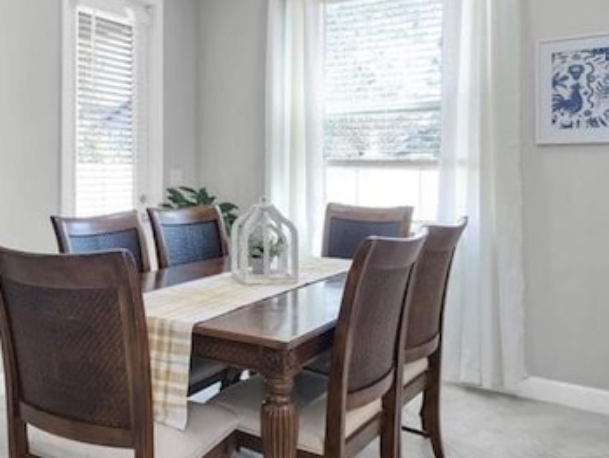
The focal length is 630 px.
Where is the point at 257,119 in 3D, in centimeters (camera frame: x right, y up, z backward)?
(-33, 75, -425)

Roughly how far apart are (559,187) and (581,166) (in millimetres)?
143

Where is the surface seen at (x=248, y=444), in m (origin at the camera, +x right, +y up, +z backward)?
(-0.17, -0.63, -1.89)

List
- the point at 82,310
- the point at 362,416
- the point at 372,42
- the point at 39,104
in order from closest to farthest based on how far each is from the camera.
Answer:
the point at 82,310 → the point at 362,416 → the point at 39,104 → the point at 372,42

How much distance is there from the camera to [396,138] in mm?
3800

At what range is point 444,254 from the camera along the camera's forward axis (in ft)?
7.62

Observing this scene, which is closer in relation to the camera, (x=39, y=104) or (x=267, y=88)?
(x=39, y=104)

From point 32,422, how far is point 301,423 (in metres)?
0.75

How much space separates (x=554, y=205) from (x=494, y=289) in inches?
20.3

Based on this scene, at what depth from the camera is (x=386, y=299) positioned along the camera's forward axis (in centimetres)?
190

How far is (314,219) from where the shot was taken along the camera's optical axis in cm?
397

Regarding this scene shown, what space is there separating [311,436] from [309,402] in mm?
204

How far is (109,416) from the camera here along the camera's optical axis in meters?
1.45

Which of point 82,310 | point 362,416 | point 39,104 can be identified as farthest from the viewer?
point 39,104

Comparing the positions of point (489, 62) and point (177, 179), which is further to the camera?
point (177, 179)

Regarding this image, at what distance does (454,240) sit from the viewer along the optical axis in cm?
232

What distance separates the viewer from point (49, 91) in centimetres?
324

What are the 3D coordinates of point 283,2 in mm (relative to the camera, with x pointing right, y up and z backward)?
(-138, 1463, -3966)

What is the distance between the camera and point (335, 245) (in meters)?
3.19

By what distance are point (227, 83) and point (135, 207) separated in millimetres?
1098

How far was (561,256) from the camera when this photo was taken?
11.2 feet

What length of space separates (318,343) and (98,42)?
8.79 ft

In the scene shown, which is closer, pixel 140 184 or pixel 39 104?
pixel 39 104
